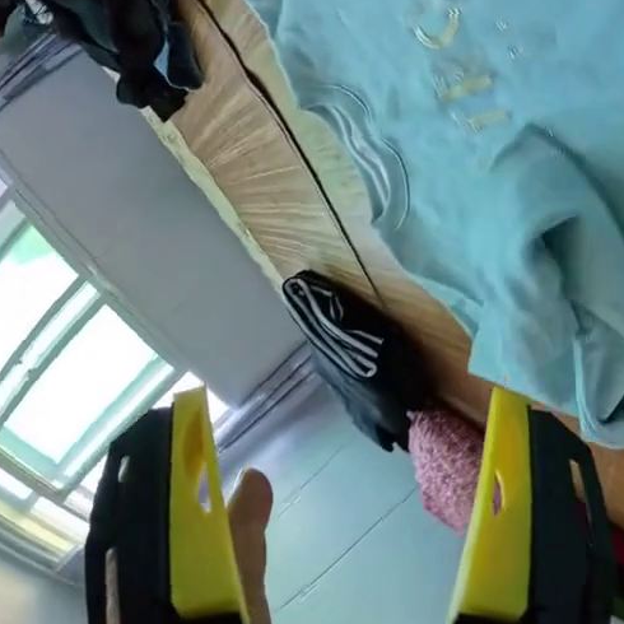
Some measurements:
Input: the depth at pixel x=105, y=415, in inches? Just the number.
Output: 81
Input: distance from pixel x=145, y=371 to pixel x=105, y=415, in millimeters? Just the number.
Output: 422
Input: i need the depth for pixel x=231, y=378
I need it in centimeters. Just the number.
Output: 230
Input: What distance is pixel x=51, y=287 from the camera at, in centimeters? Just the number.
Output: 173
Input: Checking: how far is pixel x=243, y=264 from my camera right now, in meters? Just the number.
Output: 2.09
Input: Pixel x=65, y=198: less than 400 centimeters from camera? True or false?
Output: True
